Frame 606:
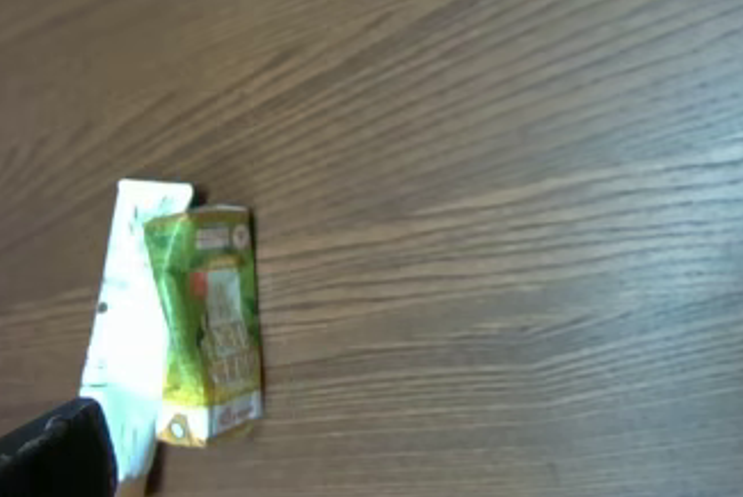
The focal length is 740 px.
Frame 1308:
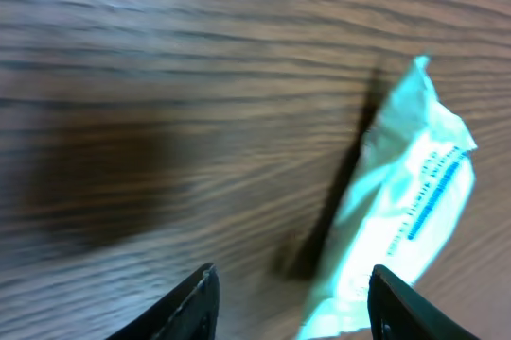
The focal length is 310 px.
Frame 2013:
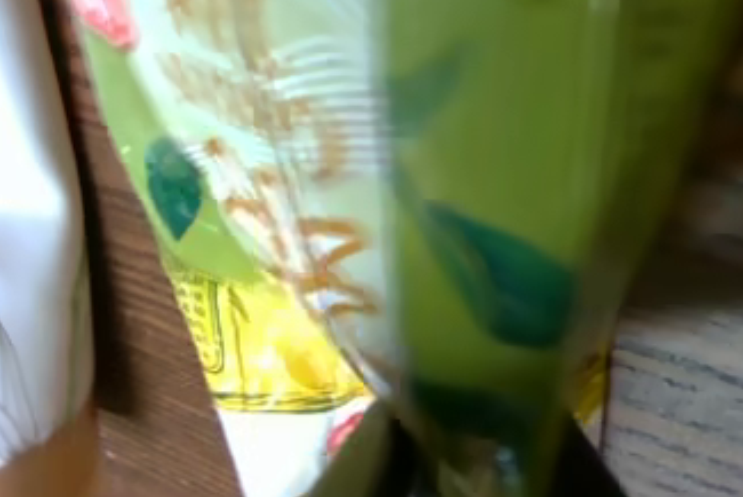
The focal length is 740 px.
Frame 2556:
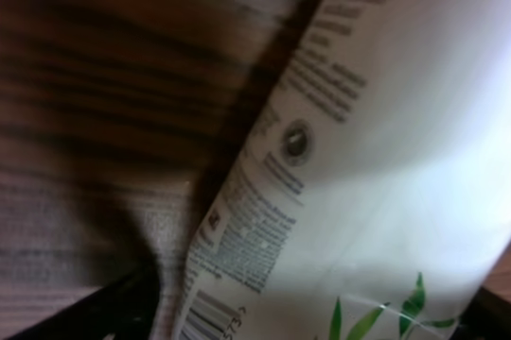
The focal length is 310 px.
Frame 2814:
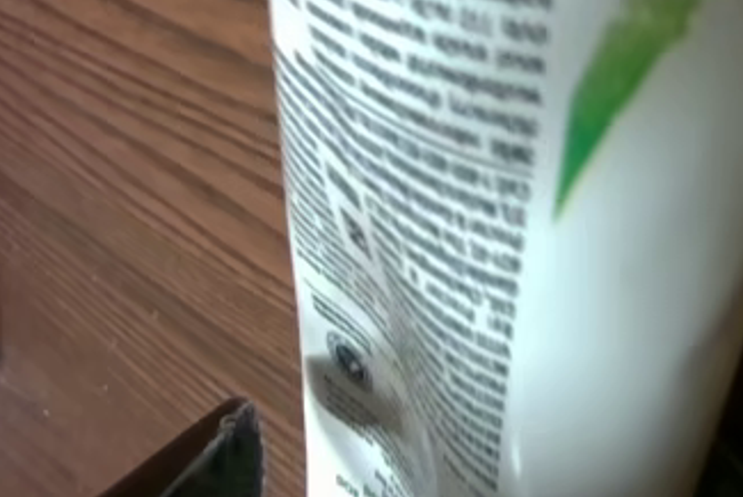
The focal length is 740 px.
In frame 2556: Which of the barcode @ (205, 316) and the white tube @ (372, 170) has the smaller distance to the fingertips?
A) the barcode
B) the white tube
A
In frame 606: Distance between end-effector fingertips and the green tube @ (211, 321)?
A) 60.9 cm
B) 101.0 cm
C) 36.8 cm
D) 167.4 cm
C
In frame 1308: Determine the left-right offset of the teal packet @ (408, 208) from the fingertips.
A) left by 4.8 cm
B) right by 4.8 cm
B
